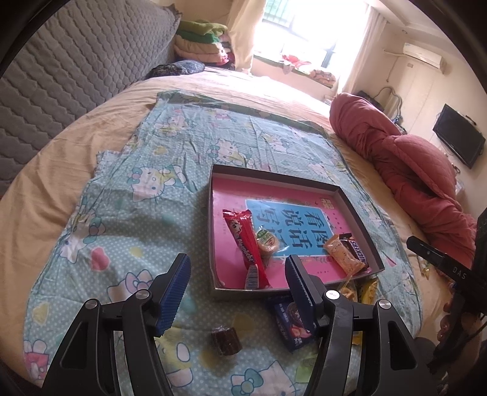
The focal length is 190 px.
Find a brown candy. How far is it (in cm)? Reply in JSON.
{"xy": [225, 340], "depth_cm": 15.0}
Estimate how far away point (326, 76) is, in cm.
222.0
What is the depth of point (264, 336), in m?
0.180
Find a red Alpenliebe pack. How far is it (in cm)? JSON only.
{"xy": [239, 221], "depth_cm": 23.1}
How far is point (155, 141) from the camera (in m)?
0.375
